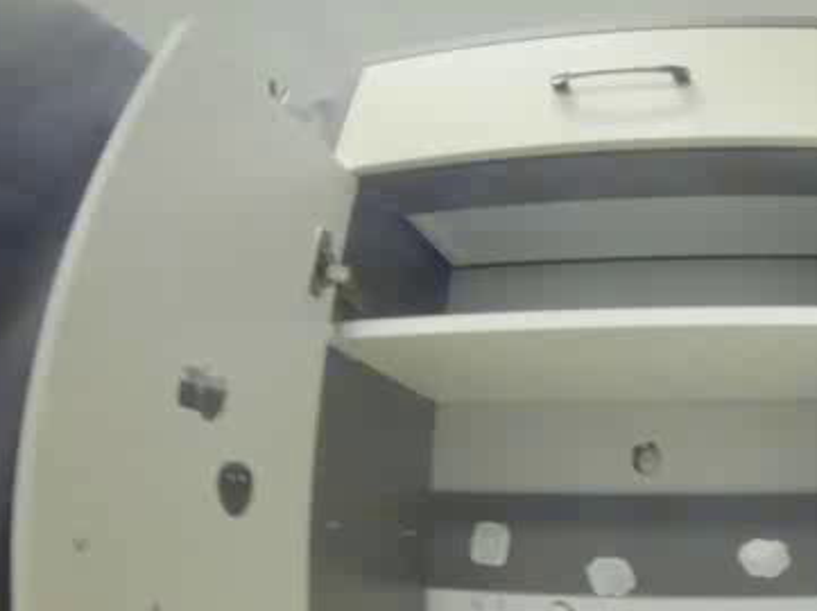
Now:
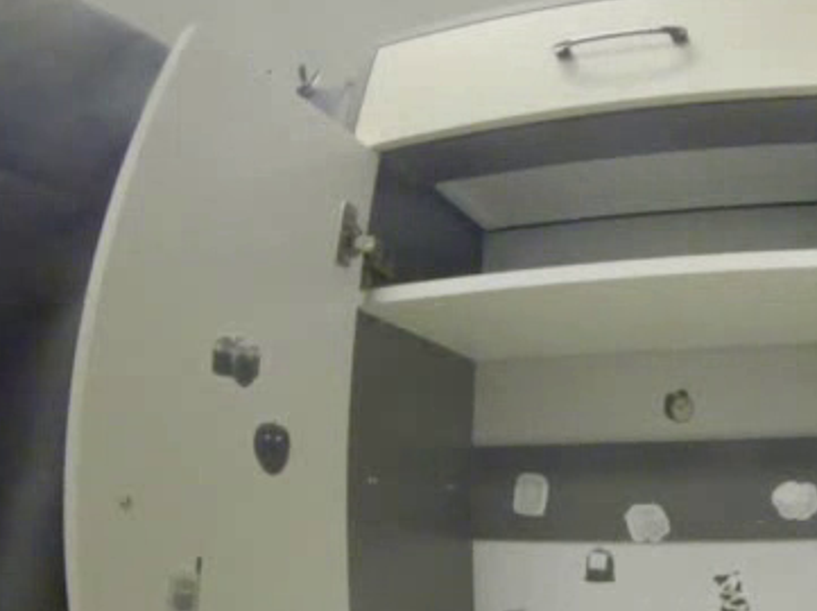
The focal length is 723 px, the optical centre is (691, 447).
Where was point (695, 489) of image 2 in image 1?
[661, 544]
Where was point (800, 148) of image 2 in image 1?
[788, 200]
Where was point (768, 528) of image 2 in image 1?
[734, 584]
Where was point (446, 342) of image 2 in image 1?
[410, 382]
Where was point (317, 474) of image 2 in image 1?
[280, 516]
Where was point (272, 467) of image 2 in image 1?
[234, 508]
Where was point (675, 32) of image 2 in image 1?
[677, 72]
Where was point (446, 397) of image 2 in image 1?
[407, 439]
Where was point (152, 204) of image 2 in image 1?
[129, 212]
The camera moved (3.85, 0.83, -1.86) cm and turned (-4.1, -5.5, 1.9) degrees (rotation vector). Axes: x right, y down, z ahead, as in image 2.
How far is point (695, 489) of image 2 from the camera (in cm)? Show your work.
In image 1: (661, 544)
Lens distortion: too large to triangulate
Estimated depth ~ 79.2 cm
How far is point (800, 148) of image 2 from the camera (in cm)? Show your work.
In image 1: (788, 200)
Lens distortion: too large to triangulate
Estimated depth ~ 61.7 cm
